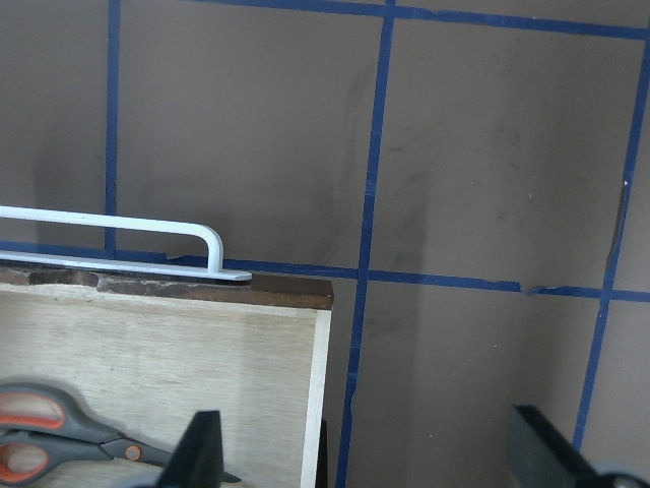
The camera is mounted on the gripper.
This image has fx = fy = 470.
Measure the point at x=589, y=266 to the point at x=10, y=407, straight line. Give it in cm. Tell me briefly. 51.1 cm or so.
Give the depth of the point at x=354, y=290 relative to the camera. Give it in cm. Tell me briefly. Around 45.9 cm.
Is the distance from the camera to the point at x=145, y=355 greater than the distance to the point at x=630, y=121? No
